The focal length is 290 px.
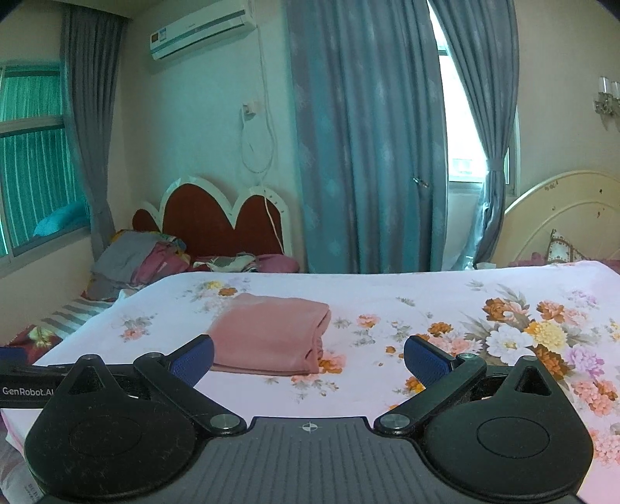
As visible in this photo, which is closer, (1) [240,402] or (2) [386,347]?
(1) [240,402]

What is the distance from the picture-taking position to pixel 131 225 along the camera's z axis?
202.3cm

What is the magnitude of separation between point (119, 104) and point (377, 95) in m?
2.039

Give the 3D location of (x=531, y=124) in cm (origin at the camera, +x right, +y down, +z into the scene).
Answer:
(139.7, -88.8, 123.2)

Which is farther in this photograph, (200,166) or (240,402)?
(200,166)

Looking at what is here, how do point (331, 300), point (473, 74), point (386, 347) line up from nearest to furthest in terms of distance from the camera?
point (386, 347), point (331, 300), point (473, 74)

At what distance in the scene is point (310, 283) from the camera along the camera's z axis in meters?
0.835

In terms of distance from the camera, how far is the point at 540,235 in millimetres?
1369

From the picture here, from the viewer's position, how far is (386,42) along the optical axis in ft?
4.063

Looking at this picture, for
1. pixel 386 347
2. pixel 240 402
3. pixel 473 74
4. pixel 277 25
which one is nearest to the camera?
pixel 240 402

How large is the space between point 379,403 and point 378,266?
1360 millimetres

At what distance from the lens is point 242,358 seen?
496mm

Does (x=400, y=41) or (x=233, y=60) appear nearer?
(x=400, y=41)

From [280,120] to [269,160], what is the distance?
26.3 cm

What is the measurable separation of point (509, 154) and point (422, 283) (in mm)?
1342

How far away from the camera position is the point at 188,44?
1425mm

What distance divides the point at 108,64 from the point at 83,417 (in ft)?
8.578

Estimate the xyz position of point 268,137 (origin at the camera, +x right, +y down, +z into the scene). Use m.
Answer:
(-0.239, -0.800, 1.651)

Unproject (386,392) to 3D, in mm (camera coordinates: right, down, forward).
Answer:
(120, 190, 398)

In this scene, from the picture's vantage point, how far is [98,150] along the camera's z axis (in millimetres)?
1614

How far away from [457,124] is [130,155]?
238.1 cm

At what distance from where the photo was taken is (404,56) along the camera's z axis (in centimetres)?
123.2

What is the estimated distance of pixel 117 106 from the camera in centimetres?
174.8
